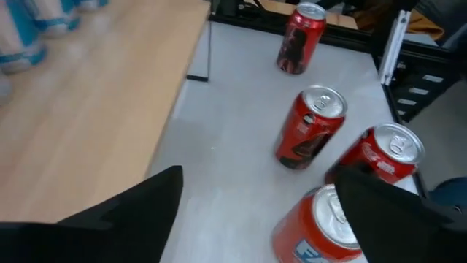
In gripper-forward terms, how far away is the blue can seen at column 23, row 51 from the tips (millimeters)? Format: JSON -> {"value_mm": 113}
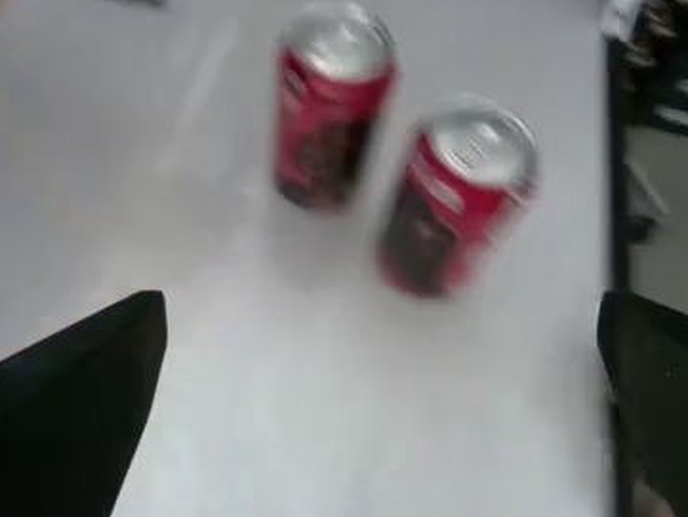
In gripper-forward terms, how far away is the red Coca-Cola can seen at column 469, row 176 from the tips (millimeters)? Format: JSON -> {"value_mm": 175}
